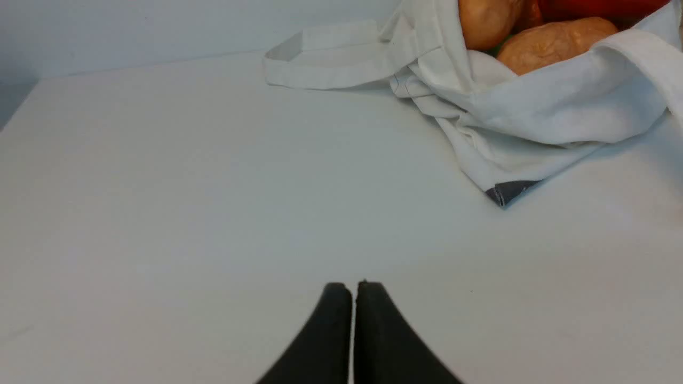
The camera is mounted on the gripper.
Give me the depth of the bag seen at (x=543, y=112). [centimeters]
Around 33.2 centimeters.
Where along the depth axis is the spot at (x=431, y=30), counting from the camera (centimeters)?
I'd say 36.5 centimeters.
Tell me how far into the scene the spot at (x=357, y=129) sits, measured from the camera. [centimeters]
41.6 centimeters or so.
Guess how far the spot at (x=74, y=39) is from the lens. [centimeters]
52.2 centimeters, roughly.
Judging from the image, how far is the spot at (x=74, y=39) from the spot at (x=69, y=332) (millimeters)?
Estimated: 369 millimeters.
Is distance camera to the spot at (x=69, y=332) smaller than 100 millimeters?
nope
